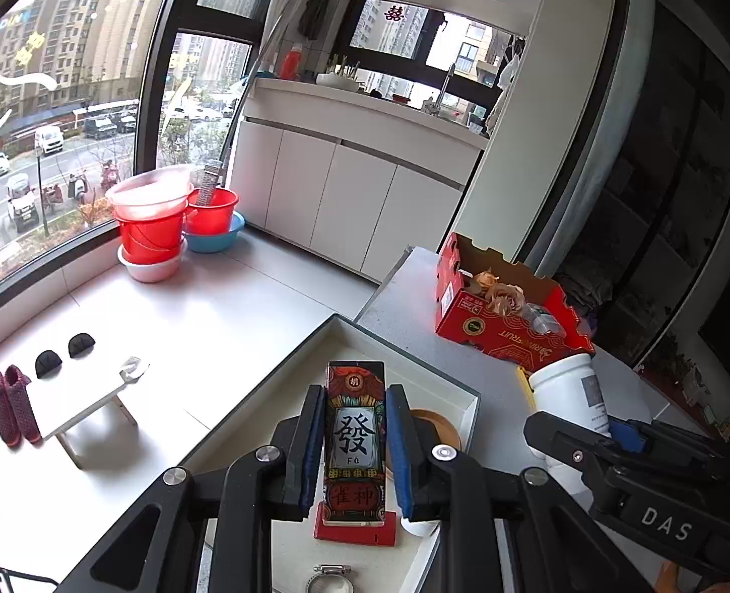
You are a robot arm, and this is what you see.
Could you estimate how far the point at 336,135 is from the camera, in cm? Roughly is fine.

Approx. 121 cm

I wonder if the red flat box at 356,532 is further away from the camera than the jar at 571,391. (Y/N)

Y

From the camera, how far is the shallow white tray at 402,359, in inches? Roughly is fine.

Approx. 14 in

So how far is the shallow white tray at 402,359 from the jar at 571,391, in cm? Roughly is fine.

Approx. 25 cm

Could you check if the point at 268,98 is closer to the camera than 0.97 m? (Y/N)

N

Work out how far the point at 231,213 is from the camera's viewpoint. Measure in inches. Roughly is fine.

Approx. 53 in

